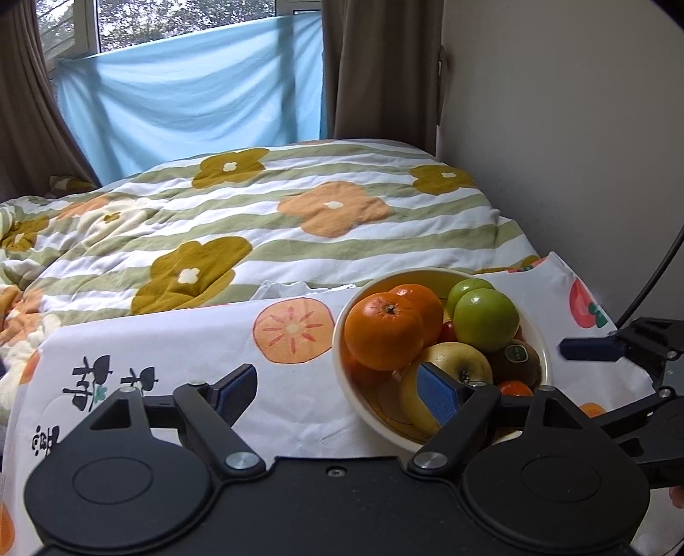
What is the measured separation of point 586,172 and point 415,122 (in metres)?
0.893

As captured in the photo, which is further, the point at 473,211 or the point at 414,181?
the point at 414,181

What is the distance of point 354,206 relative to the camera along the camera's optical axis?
835 mm

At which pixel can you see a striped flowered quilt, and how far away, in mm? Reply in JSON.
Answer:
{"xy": [256, 214], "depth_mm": 800}

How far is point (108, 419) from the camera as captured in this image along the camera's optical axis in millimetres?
74

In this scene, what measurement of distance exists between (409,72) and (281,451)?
147.3cm

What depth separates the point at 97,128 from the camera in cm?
105.3

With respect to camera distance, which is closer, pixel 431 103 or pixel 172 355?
pixel 172 355

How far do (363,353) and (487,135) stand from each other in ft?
3.700

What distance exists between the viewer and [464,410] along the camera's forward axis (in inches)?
3.31

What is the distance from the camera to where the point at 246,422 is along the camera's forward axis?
0.244 m

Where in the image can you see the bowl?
[338, 341]

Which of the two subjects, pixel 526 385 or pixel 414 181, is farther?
pixel 414 181

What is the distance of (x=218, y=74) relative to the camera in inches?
43.58

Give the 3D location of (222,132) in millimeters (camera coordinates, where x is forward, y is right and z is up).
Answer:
(1298, -543, 776)

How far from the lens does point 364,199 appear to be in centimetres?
86.0

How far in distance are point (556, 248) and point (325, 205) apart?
710mm

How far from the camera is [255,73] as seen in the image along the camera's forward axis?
1.155 m

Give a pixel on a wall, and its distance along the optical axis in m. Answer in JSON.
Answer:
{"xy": [577, 149], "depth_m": 0.615}

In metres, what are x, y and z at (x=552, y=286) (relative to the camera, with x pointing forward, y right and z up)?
(0.348, 0.282, 0.013)
